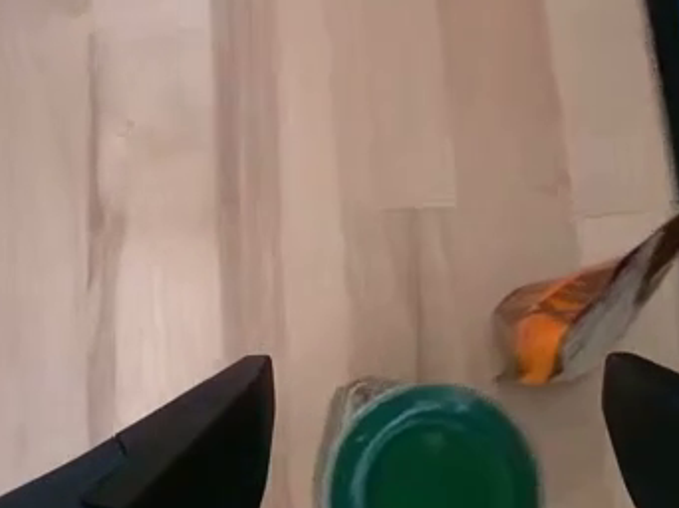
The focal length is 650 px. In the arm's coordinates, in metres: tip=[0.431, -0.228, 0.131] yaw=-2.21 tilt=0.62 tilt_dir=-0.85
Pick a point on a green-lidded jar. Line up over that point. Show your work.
Green-lidded jar: pixel (431, 495)
Where the gripper would land: (410, 398)
Error right in the image ≈ 0.004 m
Error up in the image ≈ -0.018 m
Image right, in the arm's axes = (cos(yaw), sin(yaw)) = (cos(-2.21), sin(-2.21)) = (-0.597, -0.803)
Image up, in the arm's axes = (-sin(yaw), cos(yaw)) = (0.803, -0.597)
Move = error right × image right + error up × image up = 0.004 × (-0.597, -0.803) + (-0.018) × (0.803, -0.597) = (-0.017, 0.008) m
Target = tip + move = (0.431, -0.228) + (-0.017, 0.008) = (0.414, -0.220) m
Length of the move = √((-0.017)² + 0.008²) = 0.019 m
Lined up before moving (within 0.02 m)? 0.019 < 0.02, so yes
